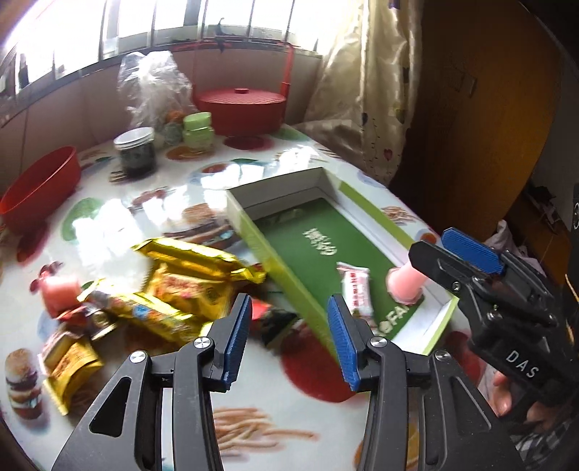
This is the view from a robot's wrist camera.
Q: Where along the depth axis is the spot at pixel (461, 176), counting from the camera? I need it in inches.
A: 26.8 inches
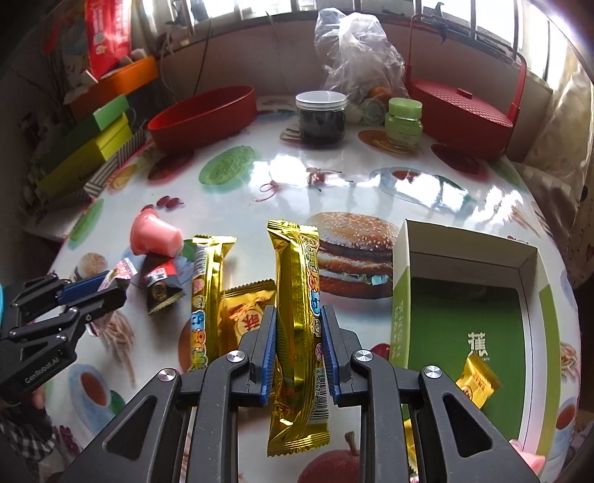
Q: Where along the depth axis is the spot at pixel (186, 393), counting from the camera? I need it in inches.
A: 2.4 inches
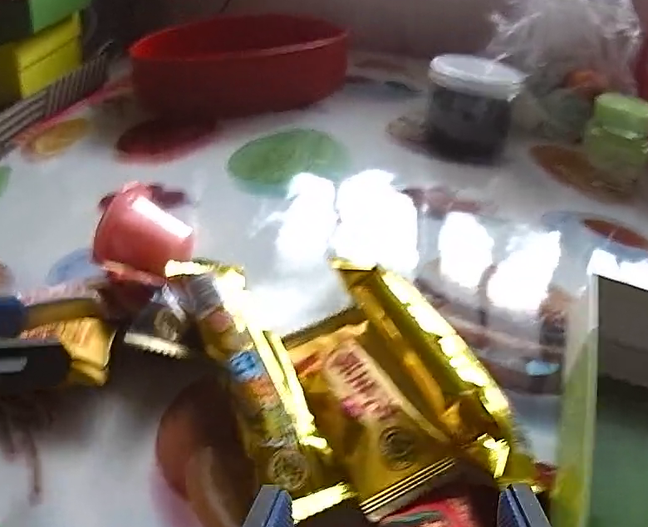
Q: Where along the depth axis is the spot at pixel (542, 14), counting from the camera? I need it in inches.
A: 14.7 inches
